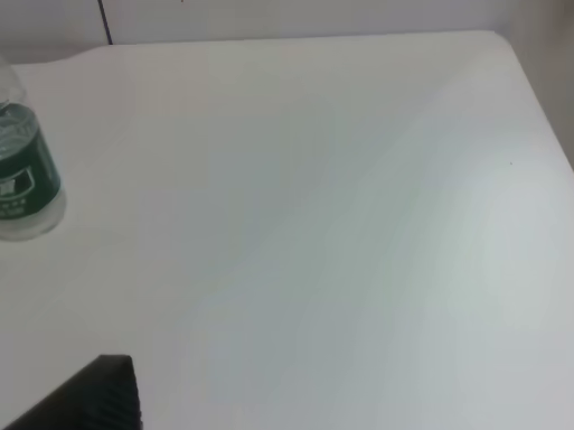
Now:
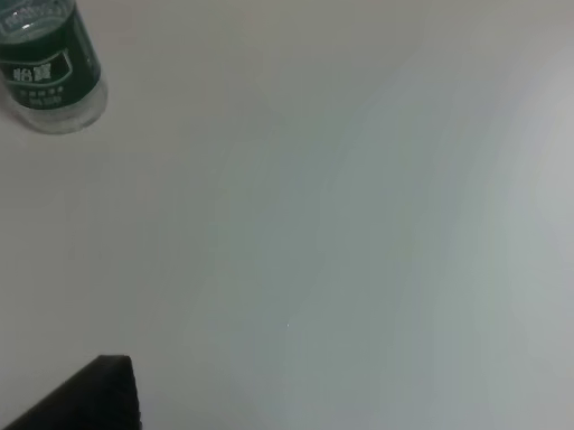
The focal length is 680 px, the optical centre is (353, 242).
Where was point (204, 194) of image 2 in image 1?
[156, 291]
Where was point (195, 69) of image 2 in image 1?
[148, 176]
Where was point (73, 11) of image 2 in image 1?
[37, 133]
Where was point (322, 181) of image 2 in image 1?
[265, 276]
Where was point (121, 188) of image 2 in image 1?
[78, 289]
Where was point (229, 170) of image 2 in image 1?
[180, 268]
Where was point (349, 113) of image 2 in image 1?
[290, 212]
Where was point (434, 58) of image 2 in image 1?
[365, 161]
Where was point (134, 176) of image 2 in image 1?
[91, 277]
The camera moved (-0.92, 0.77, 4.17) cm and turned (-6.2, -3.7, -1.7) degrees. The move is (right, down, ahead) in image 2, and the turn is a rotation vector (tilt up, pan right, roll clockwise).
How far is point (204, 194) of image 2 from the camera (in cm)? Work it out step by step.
Match in image 1: (156, 291)
Lens distortion: small
Corrected for the turn = (156, 291) rotated by (6.2, 3.7, 1.7) degrees = (203, 212)
Parallax in y = 212 − 194 = 18 px
Pixels from centre = 212 − 242 = -30 px
Depth = (focal length × move down − pixels from centre × move ahead) ÷ parallax = (680 × 0.77 − (-30) × 4.17) ÷ 18 = (523.6 − (-125.1)) ÷ 18 = 648.7 ÷ 18 = 36.0 cm
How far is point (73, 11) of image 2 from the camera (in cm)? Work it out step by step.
Match in image 1: (37, 133)
Lens distortion: small
Corrected for the turn = (37, 133) rotated by (6.2, 3.7, 1.7) degrees = (87, 51)
Parallax in y = 51 − 11 = 40 px
Pixels from centre = 51 − 242 = -191 px
Depth = (focal length × move down − pixels from centre × move ahead) ÷ parallax = (680 × 0.77 − (-191) × 4.17) ÷ 40 = (523.6 − (-796.47)) ÷ 40 = 1320.07 ÷ 40 = 33.0 cm
